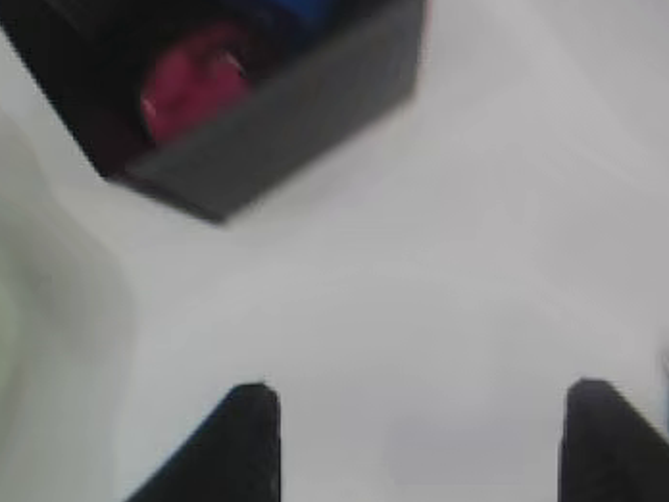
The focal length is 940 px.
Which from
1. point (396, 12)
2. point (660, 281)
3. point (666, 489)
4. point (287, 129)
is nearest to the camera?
point (666, 489)

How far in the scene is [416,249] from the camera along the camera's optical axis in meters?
0.278

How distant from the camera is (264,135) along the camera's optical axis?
0.208 meters

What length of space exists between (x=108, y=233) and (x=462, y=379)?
0.367ft

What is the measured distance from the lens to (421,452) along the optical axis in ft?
0.898

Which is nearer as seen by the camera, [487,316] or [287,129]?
[287,129]

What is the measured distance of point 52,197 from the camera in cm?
28.6

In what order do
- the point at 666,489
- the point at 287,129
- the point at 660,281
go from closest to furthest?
the point at 666,489 → the point at 287,129 → the point at 660,281

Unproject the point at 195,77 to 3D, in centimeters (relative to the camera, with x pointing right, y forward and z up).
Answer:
(-3.9, 26.5, 4.8)

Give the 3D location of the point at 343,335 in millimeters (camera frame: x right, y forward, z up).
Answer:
(3, 277, -25)

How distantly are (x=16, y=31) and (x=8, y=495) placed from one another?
0.146m

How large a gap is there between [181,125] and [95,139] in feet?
0.242

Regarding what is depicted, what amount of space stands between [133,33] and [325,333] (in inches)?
4.04

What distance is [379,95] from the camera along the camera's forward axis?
0.243 meters

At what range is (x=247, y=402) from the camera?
0.371 ft

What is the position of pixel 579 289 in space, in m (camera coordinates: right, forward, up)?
(0.072, 0.274, -0.011)

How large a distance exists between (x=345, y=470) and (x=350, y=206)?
7.6cm

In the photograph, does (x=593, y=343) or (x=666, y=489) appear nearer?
(x=666, y=489)

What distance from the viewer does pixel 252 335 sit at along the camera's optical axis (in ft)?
0.915

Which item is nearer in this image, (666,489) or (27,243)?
(666,489)

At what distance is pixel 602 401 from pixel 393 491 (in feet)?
0.565

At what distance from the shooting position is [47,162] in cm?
28.7

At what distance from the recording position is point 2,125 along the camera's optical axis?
0.946 ft
